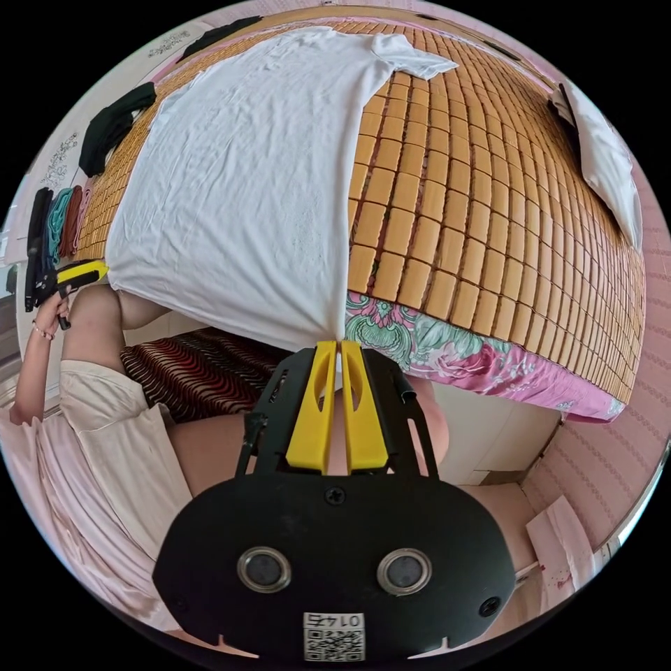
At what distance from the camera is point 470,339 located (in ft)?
0.517

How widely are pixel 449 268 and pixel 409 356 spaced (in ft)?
0.293

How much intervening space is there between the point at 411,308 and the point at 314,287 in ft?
0.282

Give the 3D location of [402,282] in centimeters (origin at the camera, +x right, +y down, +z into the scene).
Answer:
(5.6, -5.0, 15.4)

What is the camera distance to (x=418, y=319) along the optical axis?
0.162 metres

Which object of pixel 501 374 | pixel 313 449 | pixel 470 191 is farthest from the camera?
pixel 501 374

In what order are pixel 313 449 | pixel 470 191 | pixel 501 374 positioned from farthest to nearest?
pixel 501 374
pixel 470 191
pixel 313 449

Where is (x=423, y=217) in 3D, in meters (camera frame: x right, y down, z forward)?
(0.075, -0.106, 0.139)

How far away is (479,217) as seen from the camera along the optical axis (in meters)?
0.129

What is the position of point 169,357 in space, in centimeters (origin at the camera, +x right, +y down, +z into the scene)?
(-31.7, 3.1, 29.2)

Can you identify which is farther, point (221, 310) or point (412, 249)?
point (221, 310)

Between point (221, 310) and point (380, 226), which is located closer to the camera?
point (380, 226)

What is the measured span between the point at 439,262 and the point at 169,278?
1.001ft

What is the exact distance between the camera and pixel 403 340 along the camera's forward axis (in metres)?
0.172

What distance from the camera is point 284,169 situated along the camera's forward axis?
14.0 cm

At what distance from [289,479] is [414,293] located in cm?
15.5

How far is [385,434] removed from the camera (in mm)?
65

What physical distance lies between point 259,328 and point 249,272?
0.061m

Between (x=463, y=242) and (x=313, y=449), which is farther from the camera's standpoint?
(x=463, y=242)

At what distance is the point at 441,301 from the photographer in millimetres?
152

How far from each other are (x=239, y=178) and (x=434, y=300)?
0.229 metres

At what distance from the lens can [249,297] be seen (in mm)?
182

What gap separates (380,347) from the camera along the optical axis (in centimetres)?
18.2
